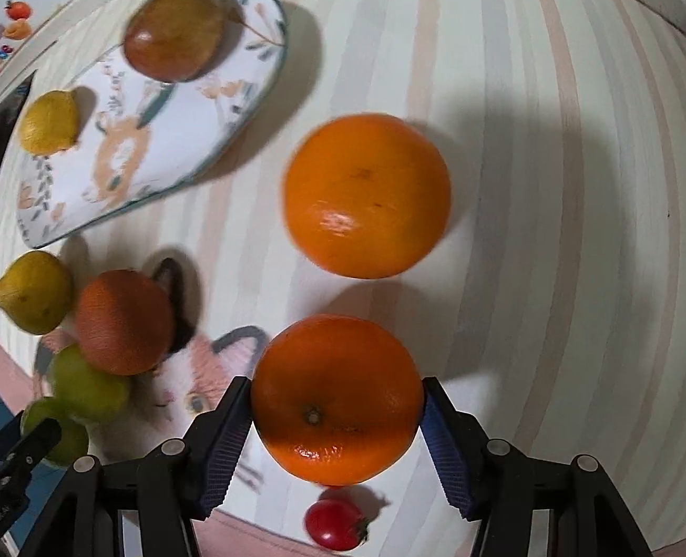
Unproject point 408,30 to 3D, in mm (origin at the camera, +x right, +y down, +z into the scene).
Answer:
(39, -146, 146)

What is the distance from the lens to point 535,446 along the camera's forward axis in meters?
0.13

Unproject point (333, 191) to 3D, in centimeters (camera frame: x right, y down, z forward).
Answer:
(-0.3, -2.8, 10.3)

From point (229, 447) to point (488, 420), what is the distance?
116 mm

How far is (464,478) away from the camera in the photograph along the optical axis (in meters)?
0.06

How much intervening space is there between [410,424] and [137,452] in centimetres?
19.6

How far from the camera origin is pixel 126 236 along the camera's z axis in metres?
0.18

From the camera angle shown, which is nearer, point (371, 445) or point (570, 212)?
point (371, 445)

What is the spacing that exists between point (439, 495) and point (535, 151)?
0.589ft

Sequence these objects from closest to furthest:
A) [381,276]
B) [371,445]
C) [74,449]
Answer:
[371,445], [381,276], [74,449]

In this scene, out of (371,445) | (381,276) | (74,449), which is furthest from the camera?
(74,449)

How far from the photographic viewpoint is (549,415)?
126mm

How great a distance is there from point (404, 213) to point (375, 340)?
4.2cm

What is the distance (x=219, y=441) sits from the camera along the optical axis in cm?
7.3

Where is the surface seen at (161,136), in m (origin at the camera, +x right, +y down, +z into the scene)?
(-0.111, -0.090, 0.165)

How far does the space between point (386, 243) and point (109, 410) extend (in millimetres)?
173

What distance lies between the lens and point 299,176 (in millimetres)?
109

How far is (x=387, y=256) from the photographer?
4.26 inches

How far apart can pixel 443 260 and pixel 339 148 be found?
0.07m

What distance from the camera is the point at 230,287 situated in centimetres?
15.9

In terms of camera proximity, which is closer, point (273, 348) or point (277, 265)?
point (273, 348)

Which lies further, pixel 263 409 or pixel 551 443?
pixel 551 443

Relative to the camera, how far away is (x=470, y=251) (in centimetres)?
13.7
